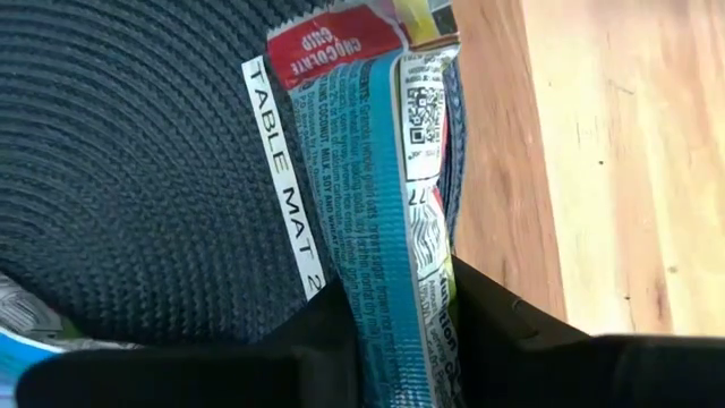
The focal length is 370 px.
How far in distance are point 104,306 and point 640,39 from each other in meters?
0.236

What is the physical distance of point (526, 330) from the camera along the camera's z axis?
0.061 m

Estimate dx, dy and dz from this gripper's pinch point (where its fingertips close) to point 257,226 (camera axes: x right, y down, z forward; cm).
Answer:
(-5.2, -1.1, 2.8)

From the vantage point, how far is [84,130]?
5.36 inches

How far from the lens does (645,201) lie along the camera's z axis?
0.149 meters

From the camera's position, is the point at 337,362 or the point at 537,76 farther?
the point at 537,76

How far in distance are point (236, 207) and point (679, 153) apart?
180mm

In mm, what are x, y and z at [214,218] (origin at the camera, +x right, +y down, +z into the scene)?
(-57, 5, 137)

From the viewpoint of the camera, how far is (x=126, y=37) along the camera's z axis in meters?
0.138

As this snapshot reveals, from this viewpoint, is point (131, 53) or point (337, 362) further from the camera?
point (131, 53)

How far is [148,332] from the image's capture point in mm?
134

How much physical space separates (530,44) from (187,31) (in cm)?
13.5

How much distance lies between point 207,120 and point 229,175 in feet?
0.074

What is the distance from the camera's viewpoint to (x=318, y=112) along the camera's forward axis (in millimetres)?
80

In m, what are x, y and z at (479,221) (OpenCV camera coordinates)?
(0.044, 0.007, 0.145)

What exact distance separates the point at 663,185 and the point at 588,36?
69 millimetres

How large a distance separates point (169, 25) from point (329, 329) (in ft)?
0.444

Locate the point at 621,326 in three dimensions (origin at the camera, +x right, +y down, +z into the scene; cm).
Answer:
(10.3, 4.9, 14.8)

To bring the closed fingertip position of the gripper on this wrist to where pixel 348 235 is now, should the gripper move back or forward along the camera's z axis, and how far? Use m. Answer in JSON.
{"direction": "back", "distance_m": 0.032}

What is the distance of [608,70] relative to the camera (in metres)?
0.150

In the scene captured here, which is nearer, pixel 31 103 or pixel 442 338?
pixel 442 338

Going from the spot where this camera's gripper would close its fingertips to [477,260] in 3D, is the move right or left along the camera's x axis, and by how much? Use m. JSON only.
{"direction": "right", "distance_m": 0.033}

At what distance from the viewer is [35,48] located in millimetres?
136

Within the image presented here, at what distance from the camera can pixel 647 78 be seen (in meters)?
0.151

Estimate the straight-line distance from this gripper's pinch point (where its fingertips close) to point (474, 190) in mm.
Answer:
54
